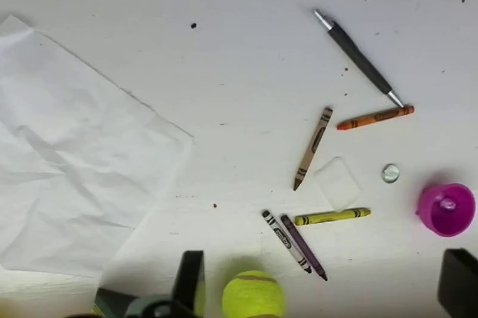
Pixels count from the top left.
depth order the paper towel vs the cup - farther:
The cup.
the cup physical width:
63 mm.
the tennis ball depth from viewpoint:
422 mm.
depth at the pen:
451 mm.
